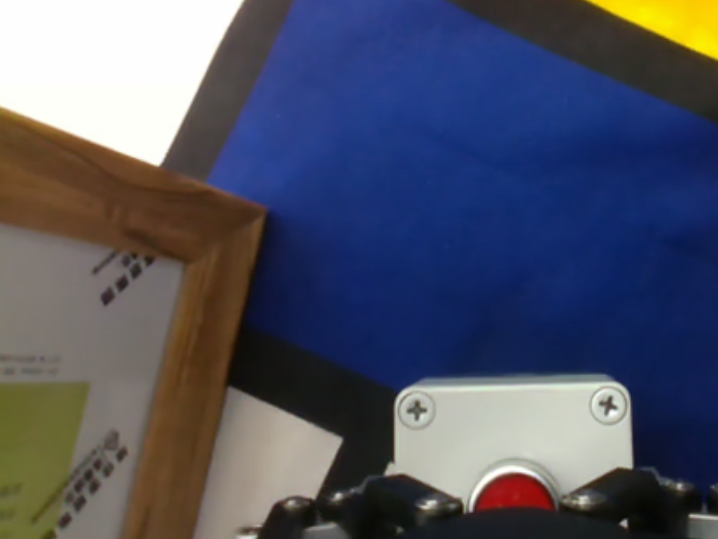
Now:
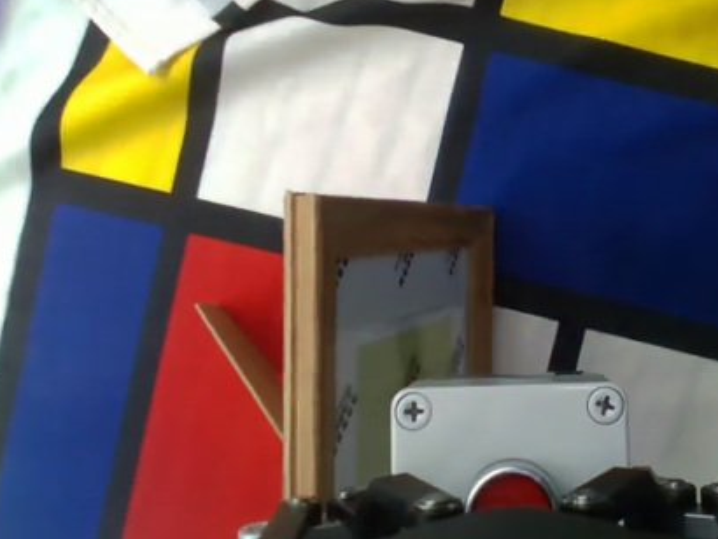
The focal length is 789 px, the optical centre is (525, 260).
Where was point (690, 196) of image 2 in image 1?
[617, 258]
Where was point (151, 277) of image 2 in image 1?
out of view
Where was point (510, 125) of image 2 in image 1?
[332, 74]
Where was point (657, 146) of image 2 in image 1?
[576, 161]
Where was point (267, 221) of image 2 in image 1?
out of view
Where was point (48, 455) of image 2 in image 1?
out of view
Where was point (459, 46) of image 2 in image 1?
out of view
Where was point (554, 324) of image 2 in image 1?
[332, 439]
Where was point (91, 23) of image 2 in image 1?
out of view
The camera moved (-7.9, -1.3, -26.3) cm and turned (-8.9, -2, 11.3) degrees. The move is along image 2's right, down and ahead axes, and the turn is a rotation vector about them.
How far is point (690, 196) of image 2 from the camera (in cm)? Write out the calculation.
Same point in image 1: (617, 258)
Lens distortion: small
With the camera's turn undone = (617, 258) rotated by (8.9, 2, -11.3) degrees = (632, 114)
Shift in y = 114 − 196 = -82 px
Pixels from centre = 114 − 260 = -146 px
Depth = (focal length × move down − pixels from centre × move ahead) ÷ shift = (789 × (-1.3) − (-146) × (-26.3)) ÷ (-82) = (-1025.7 − 3839.8) ÷ (-82) = -4865.5 ÷ (-82) = 59.3 cm
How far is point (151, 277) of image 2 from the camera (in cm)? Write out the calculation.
Same point in image 1: out of view, so can't triangulate
Estimated depth ≈ 60.1 cm
